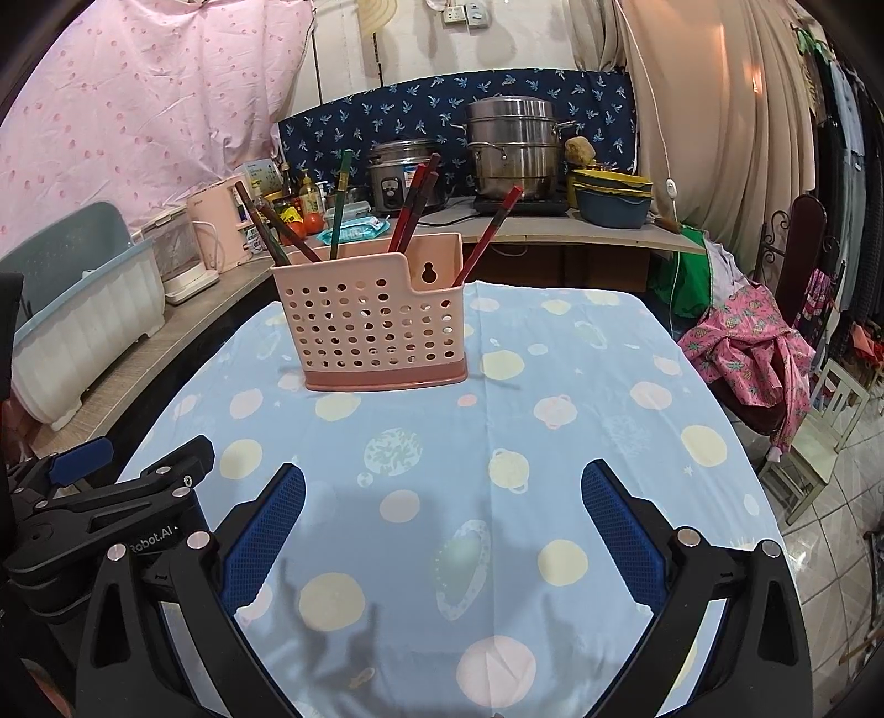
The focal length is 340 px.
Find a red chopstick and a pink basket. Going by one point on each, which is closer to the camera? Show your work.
Red chopstick: pixel (514, 195), depth ≈ 23.3 cm
Pink basket: pixel (375, 320), depth ≈ 32.2 cm
Depths: 23.3 < 32.2
Closer: red chopstick
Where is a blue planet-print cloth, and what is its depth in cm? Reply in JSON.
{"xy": [443, 574], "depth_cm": 19.9}
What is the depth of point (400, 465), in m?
0.278
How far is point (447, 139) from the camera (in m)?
1.100
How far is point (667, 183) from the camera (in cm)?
73.7
